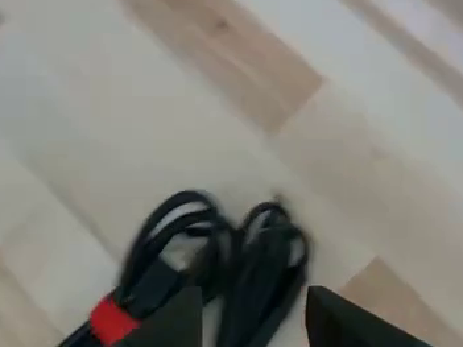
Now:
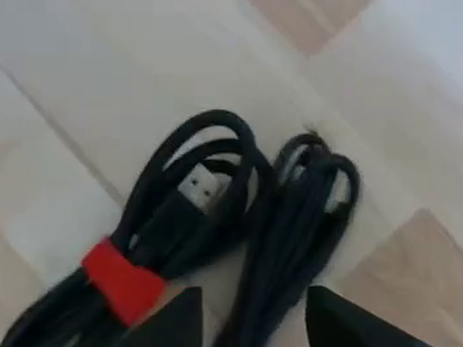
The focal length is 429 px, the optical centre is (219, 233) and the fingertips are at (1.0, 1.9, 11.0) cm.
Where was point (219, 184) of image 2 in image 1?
[197, 246]
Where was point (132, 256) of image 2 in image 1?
[129, 309]
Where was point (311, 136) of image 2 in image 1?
[273, 203]
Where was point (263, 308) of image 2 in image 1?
out of view
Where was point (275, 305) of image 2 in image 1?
out of view
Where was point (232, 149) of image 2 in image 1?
[206, 218]
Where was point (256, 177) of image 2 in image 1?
[229, 238]
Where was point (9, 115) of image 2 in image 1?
[30, 195]
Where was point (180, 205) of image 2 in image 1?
[164, 267]
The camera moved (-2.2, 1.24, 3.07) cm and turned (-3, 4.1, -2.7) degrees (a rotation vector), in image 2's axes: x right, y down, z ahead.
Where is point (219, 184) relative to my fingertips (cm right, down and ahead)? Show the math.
Same point in image 1: (197, 246)
Lens distortion: small
Without the rotation = (197, 246) rotated by (3, -4.1, 2.7) degrees = (166, 222)
Shift in x = 166 - 219 = -53 px
Pixels from centre = 166 - 219 = -53 px
Depth = (focal length * move right - pixels from centre * move ahead) / shift = (429 * (-2.2) - (-53) * 3.07) / (-53) = (-943.8 - (-162.71)) / (-53) = -781.09 / (-53) = 14.7 cm
Right of the camera = (x - centre x) * depth / focal length = (219 - 219) * 14.7 / 429 = 0.0 cm
Down from the camera = (y - centre y) * depth / focal length = (184 - 233) * 14.7 / 429 = -1.7 cm
From the fingertips = (right, down, depth) - fingertips = (0.0, -1.7, 14.7) - (1.0, 1.9, 11.0) = (-1.0, -3.6, 3.7) cm
Is that point where the fingertips would close? no
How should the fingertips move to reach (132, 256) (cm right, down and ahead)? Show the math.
Same point in image 1: (129, 309)
Lens distortion: small
Without the rotation = (129, 309) rotated by (3, -4.1, 2.7) degrees = (94, 282)
Shift in x = 94 - 132 = -38 px
Pixels from centre = 94 - 219 = -125 px
Depth = (focal length * move right - pixels from centre * move ahead) / shift = (429 * (-2.2) - (-125) * 3.07) / (-38) = (-943.8 - (-383.75)) / (-38) = -560.05 / (-38) = 14.7 cm
Right of the camera = (x - centre x) * depth / focal length = (132 - 219) * 14.7 / 429 = -3.0 cm
Down from the camera = (y - centre y) * depth / focal length = (256 - 233) * 14.7 / 429 = 0.8 cm
From the fingertips = (right, down, depth) - fingertips = (-3.0, 0.8, 14.7) - (1.0, 1.9, 11.0) = (-4.0, -1.1, 3.7) cm
Is that point where the fingertips would close? no
